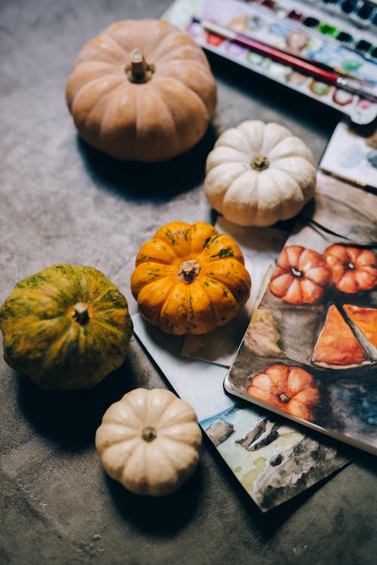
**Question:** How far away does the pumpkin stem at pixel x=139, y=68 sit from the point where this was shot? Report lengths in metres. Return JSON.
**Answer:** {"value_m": 0.574}

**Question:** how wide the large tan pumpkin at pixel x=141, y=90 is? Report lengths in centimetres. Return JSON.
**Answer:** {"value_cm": 11.5}

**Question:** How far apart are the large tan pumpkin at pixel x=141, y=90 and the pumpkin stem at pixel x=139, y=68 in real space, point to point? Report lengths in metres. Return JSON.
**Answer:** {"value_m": 0.017}

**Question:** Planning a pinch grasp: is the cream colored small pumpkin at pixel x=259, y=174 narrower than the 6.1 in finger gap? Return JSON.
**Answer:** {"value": true}

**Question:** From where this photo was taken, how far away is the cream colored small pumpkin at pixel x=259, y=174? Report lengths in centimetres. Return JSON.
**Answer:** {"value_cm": 56.3}

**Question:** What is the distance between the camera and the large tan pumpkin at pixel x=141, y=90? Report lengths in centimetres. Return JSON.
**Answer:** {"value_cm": 57.8}

